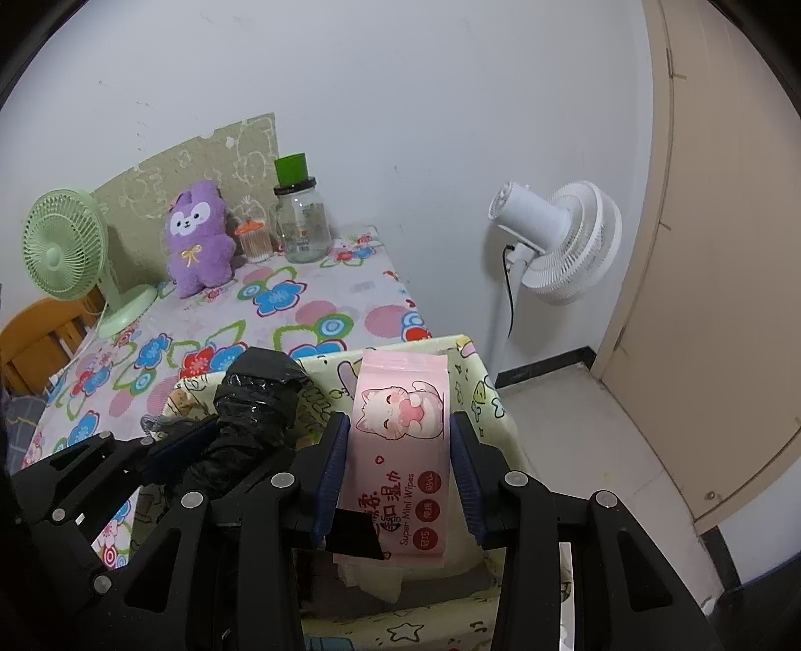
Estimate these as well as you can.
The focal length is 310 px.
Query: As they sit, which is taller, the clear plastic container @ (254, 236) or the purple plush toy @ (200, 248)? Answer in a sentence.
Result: It's the purple plush toy.
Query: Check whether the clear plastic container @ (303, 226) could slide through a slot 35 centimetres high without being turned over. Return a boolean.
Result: true
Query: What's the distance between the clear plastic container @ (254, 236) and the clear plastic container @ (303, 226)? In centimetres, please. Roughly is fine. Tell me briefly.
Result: 12 centimetres or so.
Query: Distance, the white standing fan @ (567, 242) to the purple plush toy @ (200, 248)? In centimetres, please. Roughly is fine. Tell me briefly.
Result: Just about 67 centimetres.
